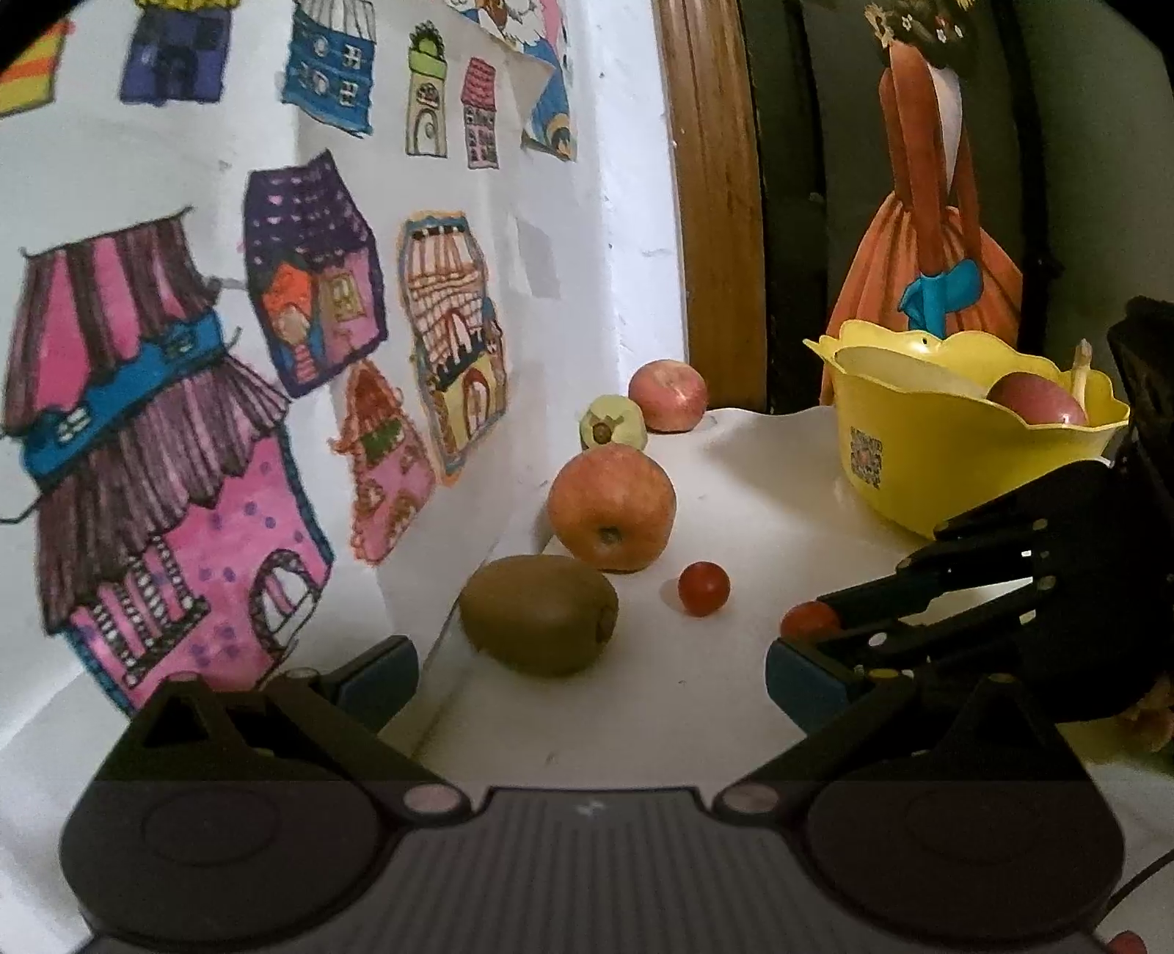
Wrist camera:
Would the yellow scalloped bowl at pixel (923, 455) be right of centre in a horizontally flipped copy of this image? no
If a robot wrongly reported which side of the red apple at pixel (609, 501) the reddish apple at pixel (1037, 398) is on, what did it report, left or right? left
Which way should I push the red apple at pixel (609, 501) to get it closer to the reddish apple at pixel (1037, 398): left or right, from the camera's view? right
